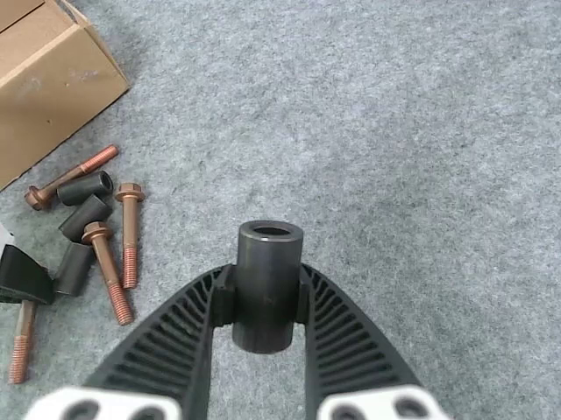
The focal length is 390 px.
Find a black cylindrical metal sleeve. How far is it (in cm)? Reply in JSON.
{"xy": [269, 245], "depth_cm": 11.4}
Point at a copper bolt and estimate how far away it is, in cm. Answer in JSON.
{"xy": [98, 232], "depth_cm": 27.2}
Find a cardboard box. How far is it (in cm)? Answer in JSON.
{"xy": [61, 76], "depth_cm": 29.3}
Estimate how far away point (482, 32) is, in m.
0.303
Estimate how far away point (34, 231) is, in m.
0.299
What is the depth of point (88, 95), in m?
0.318
